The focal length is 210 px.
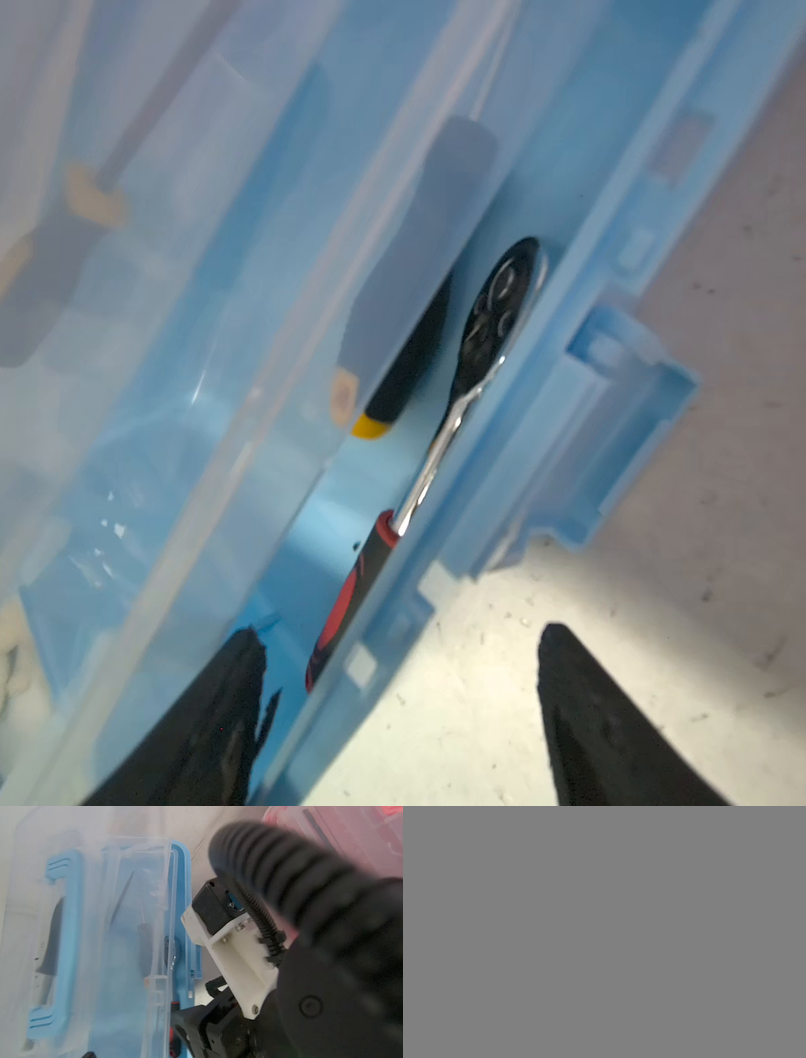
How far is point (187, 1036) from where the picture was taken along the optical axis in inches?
6.43

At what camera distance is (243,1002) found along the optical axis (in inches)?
5.82

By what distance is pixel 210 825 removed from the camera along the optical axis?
35.9 centimetres

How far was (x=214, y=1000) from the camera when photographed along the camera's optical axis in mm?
162

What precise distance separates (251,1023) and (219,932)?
65 millimetres

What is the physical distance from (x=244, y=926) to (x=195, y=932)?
4.2 centimetres

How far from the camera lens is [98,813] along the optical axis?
14.19 inches

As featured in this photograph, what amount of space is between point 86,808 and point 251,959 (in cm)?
38.8

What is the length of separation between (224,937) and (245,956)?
2.1 centimetres

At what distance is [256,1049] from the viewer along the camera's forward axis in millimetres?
143

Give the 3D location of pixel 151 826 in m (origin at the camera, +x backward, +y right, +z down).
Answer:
(-0.356, -0.087, -0.166)

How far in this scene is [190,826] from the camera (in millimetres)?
357

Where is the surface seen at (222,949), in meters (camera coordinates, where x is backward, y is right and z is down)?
(-0.160, 0.015, 0.013)

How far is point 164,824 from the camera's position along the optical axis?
0.357 m

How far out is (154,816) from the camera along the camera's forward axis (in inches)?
14.20

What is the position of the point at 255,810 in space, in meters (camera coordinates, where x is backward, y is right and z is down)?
(-0.367, 0.087, -0.186)

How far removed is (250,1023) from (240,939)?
5.7 cm
